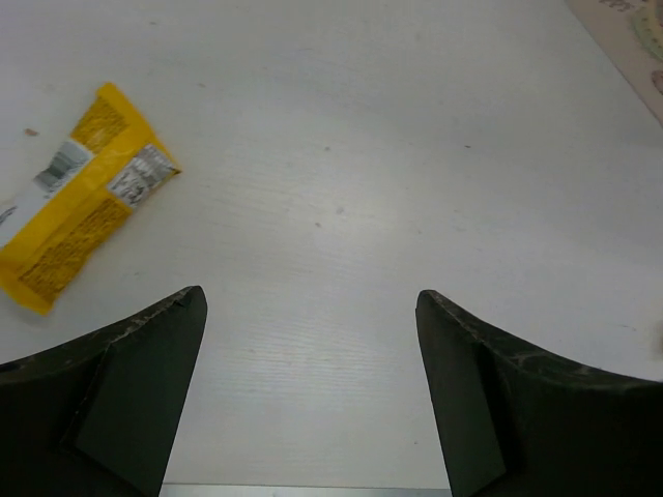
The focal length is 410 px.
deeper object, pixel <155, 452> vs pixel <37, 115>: Pixel <37, 115>
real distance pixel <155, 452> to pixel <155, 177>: 0.179 m
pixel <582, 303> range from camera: 0.364 m
